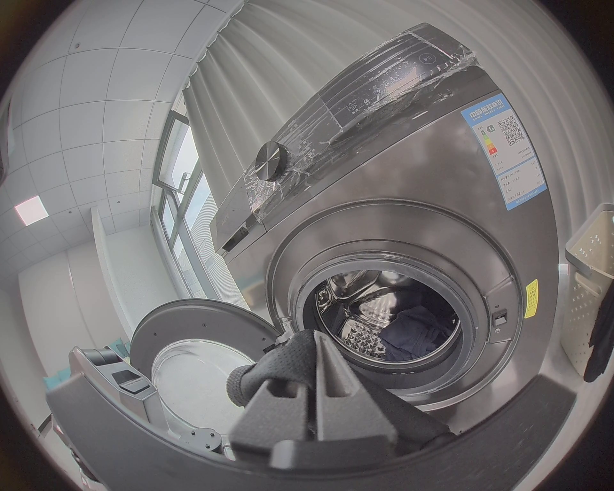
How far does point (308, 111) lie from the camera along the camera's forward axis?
0.180 metres

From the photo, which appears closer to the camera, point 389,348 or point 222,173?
point 389,348

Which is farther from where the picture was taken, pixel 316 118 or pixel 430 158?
pixel 316 118

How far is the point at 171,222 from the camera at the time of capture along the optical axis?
2.597 m

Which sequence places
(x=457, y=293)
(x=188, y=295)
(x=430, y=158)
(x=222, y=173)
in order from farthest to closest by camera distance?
1. (x=188, y=295)
2. (x=222, y=173)
3. (x=457, y=293)
4. (x=430, y=158)

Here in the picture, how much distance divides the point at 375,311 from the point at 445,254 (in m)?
0.462

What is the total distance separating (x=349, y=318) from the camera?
0.605 m

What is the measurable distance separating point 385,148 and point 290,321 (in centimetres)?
35.6

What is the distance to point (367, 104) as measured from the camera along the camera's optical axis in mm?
136

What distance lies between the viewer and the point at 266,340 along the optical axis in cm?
31.4

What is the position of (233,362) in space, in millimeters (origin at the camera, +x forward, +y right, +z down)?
(286, -154, 246)

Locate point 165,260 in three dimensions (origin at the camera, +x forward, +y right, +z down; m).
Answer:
(2.771, -2.917, 0.304)

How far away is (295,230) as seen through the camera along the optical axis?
250 mm

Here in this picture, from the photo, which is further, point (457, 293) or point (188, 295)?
point (188, 295)

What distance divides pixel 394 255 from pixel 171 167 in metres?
3.206

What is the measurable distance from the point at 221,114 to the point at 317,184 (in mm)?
1258

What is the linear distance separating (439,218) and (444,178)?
4.3 cm

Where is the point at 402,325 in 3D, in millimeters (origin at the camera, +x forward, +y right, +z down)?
(422, 282, 238)

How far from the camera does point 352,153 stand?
168 millimetres

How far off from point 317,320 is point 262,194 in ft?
0.997

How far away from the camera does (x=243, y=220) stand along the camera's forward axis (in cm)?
28.9

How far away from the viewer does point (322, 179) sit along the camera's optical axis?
197mm

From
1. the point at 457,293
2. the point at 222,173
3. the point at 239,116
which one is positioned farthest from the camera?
the point at 222,173
